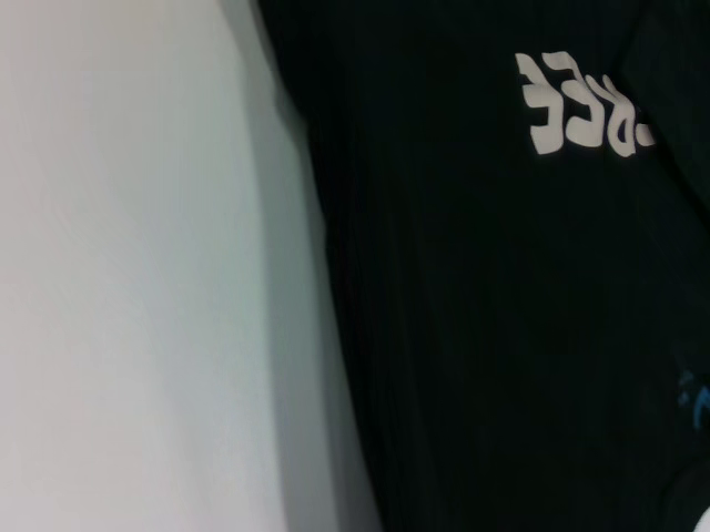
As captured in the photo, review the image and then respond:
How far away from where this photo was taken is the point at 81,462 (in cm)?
15.9

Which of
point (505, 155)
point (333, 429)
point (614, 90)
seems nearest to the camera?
point (333, 429)

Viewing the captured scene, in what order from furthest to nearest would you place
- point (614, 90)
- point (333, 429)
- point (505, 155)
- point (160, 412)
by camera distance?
point (614, 90) → point (505, 155) → point (333, 429) → point (160, 412)

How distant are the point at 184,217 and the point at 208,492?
0.07 metres

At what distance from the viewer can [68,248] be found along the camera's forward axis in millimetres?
171

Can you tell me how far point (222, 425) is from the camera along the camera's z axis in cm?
18.4

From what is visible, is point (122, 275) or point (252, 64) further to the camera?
point (252, 64)

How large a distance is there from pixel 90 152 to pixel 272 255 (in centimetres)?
5.9

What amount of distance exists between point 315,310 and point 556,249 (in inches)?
5.04

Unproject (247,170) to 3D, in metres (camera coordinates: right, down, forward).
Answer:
(-0.031, -0.031, 0.212)

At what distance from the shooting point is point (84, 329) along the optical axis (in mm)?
168

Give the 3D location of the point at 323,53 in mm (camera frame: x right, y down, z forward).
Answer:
(-8, -73, 228)

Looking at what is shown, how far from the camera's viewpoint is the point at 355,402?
212 millimetres

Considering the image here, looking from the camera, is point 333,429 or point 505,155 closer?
point 333,429

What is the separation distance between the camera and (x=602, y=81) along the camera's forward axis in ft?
1.21

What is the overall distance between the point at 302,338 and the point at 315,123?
74mm

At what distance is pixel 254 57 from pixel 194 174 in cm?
5.2

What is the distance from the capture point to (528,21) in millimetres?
335

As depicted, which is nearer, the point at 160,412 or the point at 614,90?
the point at 160,412

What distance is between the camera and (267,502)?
0.611 ft

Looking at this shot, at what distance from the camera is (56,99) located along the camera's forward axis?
0.18m

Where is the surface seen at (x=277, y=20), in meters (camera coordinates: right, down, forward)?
(-0.024, -0.085, 0.230)

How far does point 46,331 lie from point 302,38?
0.13m
